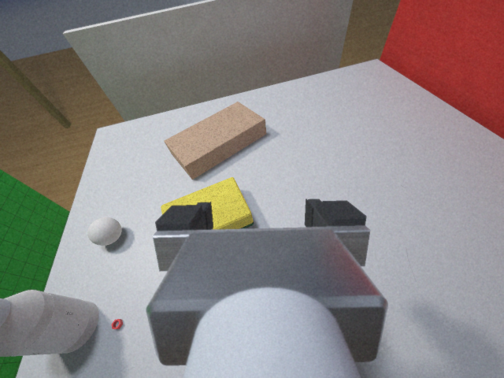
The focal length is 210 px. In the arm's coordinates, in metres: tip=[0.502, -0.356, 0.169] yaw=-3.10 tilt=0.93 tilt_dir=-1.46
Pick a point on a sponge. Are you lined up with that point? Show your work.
Sponge: at (223, 205)
Where the gripper would land if lowered vertically: (267, 265)
Gap right in the image ≈ -0.055 m
Gap up in the image ≈ 0.073 m
Image right, in the arm's axes = (cos(yaw), sin(yaw)) = (cos(-3.10), sin(-3.10)) = (-0.999, -0.042)
Image up, in the arm's axes = (-sin(yaw), cos(yaw)) = (0.042, -0.999)
Move = gap right × image right + gap up × image up = -0.055 × (-0.999, -0.042) + 0.073 × (0.042, -0.999) = (0.058, -0.071) m
Target = tip + move = (0.502, -0.356) + (0.058, -0.071) = (0.560, -0.427) m
Distance to move = √(0.058² + (-0.071)²) = 0.092 m
Lined up (within 0.02 m)? 0.092 ≥ 0.02, so no
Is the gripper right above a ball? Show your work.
Ball: at (104, 231)
Where the gripper would land if lowered vertically: (267, 265)
Gap right in the image ≈ -0.216 m
Gap up in the image ≈ 0.044 m
Image right, in the arm's axes = (cos(yaw), sin(yaw)) = (cos(-3.10), sin(-3.10)) = (-0.999, -0.042)
Image up, in the arm's axes = (-sin(yaw), cos(yaw)) = (0.042, -0.999)
Move = gap right × image right + gap up × image up = -0.216 × (-0.999, -0.042) + 0.044 × (0.042, -0.999) = (0.218, -0.035) m
Target = tip + move = (0.502, -0.356) + (0.218, -0.035) = (0.720, -0.391) m
Distance to move = √(0.218² + (-0.035)²) = 0.221 m
Lined up (within 0.02 m)? 0.221 ≥ 0.02, so no
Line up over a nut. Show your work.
Nut: at (115, 322)
Where the gripper would land if lowered vertically: (267, 265)
Gap right in the image ≈ -0.181 m
Gap up in the image ≈ -0.059 m
Image right, in the arm's axes = (cos(yaw), sin(yaw)) = (cos(-3.10), sin(-3.10)) = (-0.999, -0.042)
Image up, in the arm's axes = (-sin(yaw), cos(yaw)) = (0.042, -0.999)
Move = gap right × image right + gap up × image up = -0.181 × (-0.999, -0.042) + (-0.059) × (0.042, -0.999) = (0.178, 0.067) m
Target = tip + move = (0.502, -0.356) + (0.178, 0.067) = (0.680, -0.289) m
Distance to move = √(0.178² + 0.067²) = 0.190 m
Lined up before moving (within 0.02 m)? 0.190 ≥ 0.02, so no
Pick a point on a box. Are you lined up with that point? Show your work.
Box: at (216, 138)
Where the gripper would land if lowered vertically: (267, 265)
Gap right in the image ≈ -0.077 m
Gap up in the image ≈ 0.210 m
Image right, in the arm's axes = (cos(yaw), sin(yaw)) = (cos(-3.10), sin(-3.10)) = (-0.999, -0.042)
Image up, in the arm's axes = (-sin(yaw), cos(yaw)) = (0.042, -0.999)
Move = gap right × image right + gap up × image up = -0.077 × (-0.999, -0.042) + 0.210 × (0.042, -0.999) = (0.086, -0.207) m
Target = tip + move = (0.502, -0.356) + (0.086, -0.207) = (0.588, -0.563) m
Distance to move = √(0.086² + (-0.207)²) = 0.224 m
Lined up (within 0.02 m)? 0.224 ≥ 0.02, so no
